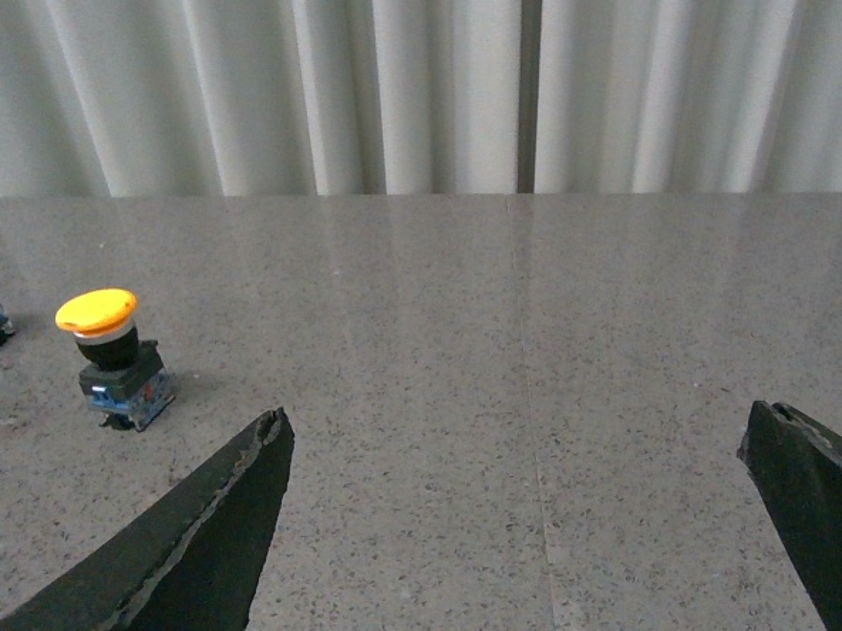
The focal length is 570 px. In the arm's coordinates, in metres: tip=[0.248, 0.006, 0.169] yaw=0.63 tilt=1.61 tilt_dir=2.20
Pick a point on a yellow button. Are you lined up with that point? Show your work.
Yellow button: pixel (113, 354)
Where the gripper would land if lowered straight down: below the picture
Gap right in the picture: about -0.199 m
Gap up in the picture: about 0.179 m
Picture right, in the arm's axes = (cos(yaw), sin(yaw)) = (cos(0.63), sin(0.63)) = (0.808, 0.589)
Picture up, in the arm's axes = (-sin(yaw), cos(yaw)) = (-0.589, 0.808)
Move = gap right * picture right + gap up * picture up = -0.199 * (0.808, 0.589) + 0.179 * (-0.589, 0.808) = (-0.266, 0.027) m
New position = tip + move = (0.248, 0.006) + (-0.266, 0.027) = (-0.018, 0.033) m
Length of the move = sqrt((-0.266)^2 + 0.027^2) = 0.267 m
Lined up (within 0.02 m)? 0.267 >= 0.02, so no
